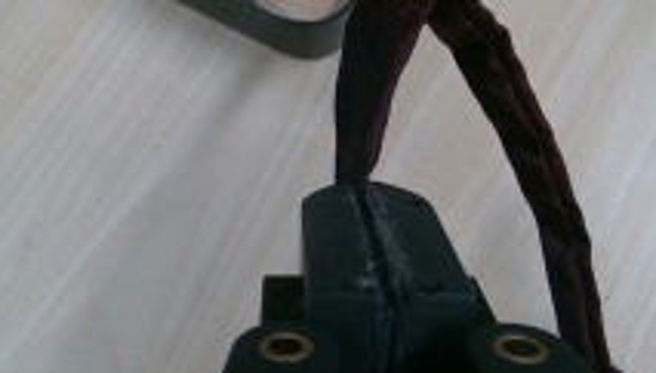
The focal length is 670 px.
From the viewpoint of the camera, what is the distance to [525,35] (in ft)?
0.861

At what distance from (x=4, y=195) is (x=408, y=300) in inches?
8.13

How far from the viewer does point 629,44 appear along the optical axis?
0.861 ft

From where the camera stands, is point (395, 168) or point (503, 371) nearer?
point (503, 371)

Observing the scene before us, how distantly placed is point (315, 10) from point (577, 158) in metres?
0.112

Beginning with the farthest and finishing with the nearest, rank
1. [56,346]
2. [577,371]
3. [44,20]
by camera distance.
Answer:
[44,20]
[56,346]
[577,371]

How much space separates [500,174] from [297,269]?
0.271ft

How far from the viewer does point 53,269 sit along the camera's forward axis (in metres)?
0.236

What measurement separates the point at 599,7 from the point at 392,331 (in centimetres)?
22.7

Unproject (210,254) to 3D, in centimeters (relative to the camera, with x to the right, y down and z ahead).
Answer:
(-4.2, 2.4, 23.8)

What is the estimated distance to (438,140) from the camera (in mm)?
251

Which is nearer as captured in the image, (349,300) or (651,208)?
(349,300)

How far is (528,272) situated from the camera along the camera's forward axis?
240 millimetres

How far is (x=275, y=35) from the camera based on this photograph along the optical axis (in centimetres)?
24.5

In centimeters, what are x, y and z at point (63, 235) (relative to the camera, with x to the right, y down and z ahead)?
(-9.6, 1.8, 23.9)

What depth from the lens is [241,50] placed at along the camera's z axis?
0.845 ft

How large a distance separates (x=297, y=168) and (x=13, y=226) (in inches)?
4.16

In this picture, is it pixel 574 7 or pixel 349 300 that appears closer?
pixel 349 300

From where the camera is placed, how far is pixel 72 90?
252 mm

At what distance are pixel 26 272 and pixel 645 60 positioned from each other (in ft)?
0.802

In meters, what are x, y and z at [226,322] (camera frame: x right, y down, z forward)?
(-0.036, 0.048, 0.233)

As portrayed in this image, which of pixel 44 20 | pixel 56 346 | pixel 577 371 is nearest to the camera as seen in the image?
pixel 577 371

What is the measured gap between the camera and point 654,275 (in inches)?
9.49
